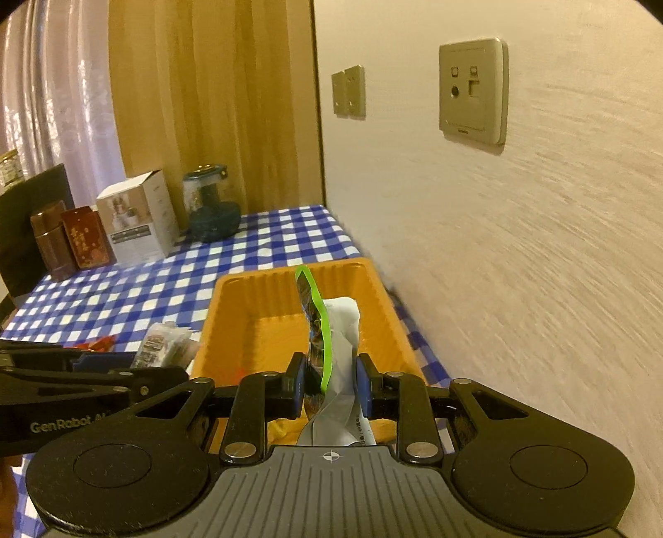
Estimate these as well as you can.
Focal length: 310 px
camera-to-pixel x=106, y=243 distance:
60.2 centimeters
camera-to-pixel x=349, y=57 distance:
41.4 centimeters
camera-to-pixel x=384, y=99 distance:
34.5 centimeters
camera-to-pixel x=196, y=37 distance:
48.2 centimeters
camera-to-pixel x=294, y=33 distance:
53.9 centimeters
